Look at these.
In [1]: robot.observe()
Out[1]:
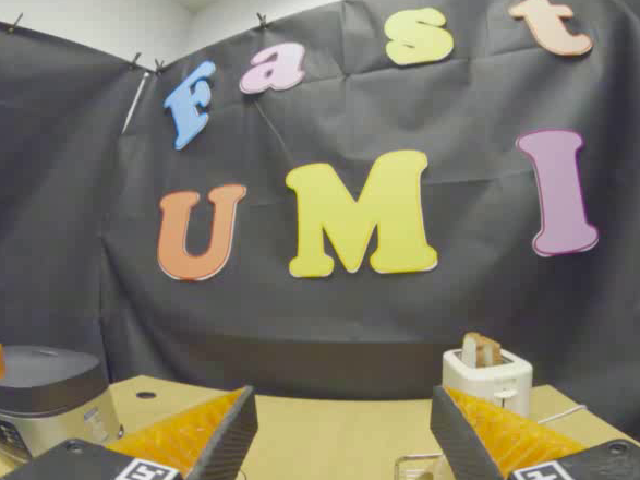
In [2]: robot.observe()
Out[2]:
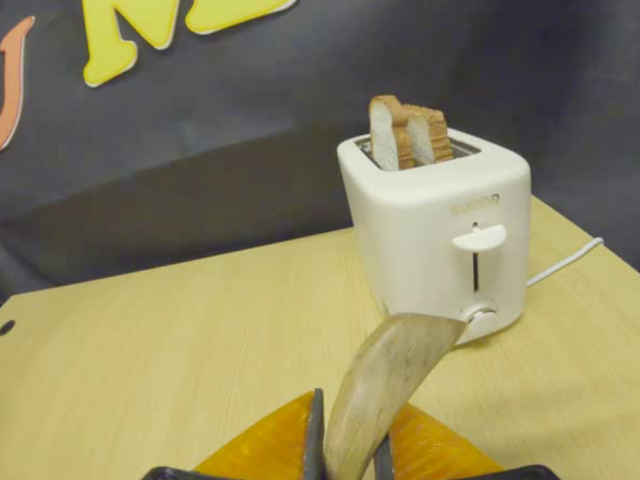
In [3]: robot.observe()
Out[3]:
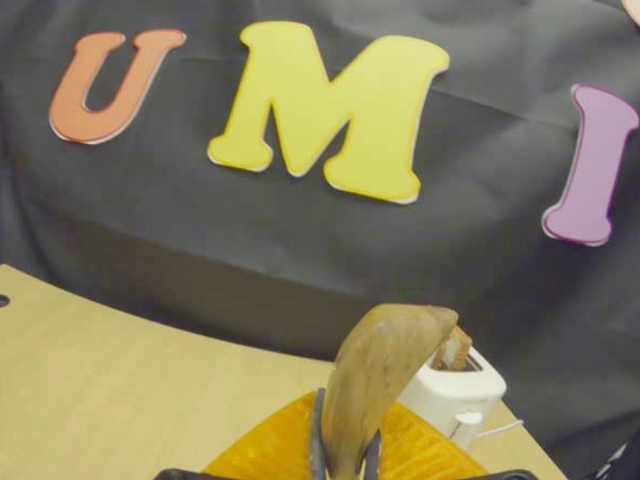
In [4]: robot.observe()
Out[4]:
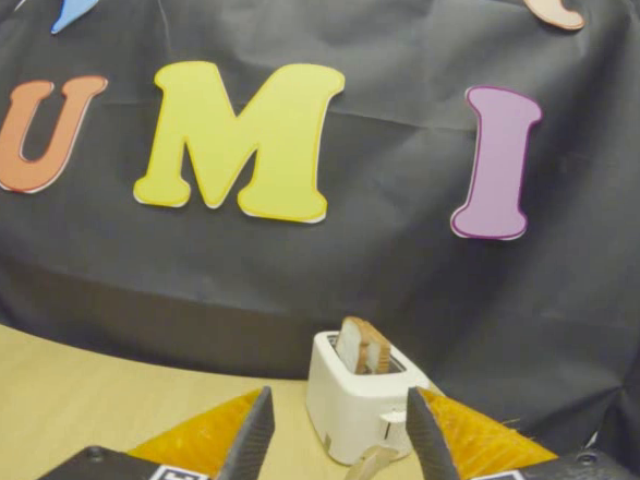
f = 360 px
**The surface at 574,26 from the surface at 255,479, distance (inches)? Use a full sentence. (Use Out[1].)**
distance from the surface at 574,26 to the surface at 255,479 is roughly 54.8 in

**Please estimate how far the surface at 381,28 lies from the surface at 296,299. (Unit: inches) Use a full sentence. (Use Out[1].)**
The surface at 296,299 lies at a distance from the surface at 381,28 of about 36.7 in.

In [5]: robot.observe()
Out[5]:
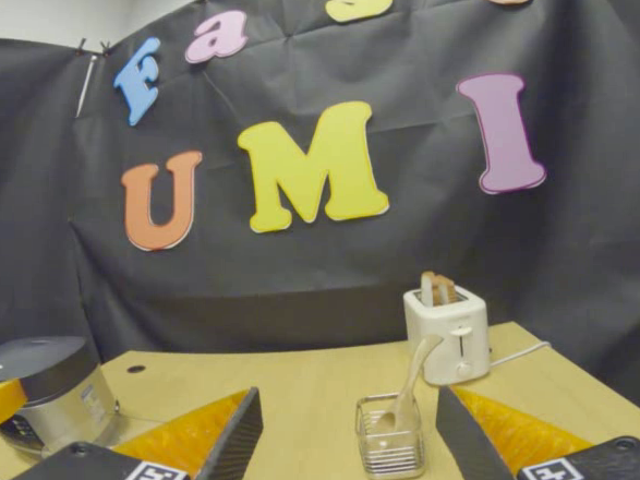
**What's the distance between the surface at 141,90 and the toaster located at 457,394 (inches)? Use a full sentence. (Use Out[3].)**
From the surface at 141,90 to the toaster located at 457,394 it is 29.8 in.

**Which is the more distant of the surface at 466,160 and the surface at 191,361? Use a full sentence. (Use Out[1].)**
Comparing the surface at 466,160 with the surface at 191,361, the object at greater depth is the surface at 191,361.

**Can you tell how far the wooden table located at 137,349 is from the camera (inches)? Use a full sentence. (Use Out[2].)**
Relative to the camera, the wooden table located at 137,349 sits at a depth of 14.2 in.

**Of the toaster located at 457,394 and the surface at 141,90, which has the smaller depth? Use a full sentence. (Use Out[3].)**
Between the toaster located at 457,394 and the surface at 141,90, the lens is nearest to the toaster located at 457,394.

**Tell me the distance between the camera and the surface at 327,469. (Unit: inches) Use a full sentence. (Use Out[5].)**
From where the picture was taken, the surface at 327,469 is about 14.5 in away.

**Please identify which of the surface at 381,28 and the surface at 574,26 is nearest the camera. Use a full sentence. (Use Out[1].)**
Of the surface at 381,28 and the surface at 574,26, the shallower in depth is the surface at 574,26.

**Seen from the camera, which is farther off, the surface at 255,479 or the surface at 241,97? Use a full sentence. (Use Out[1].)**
Comparing the surface at 255,479 with the surface at 241,97, the object at greater depth is the surface at 241,97.

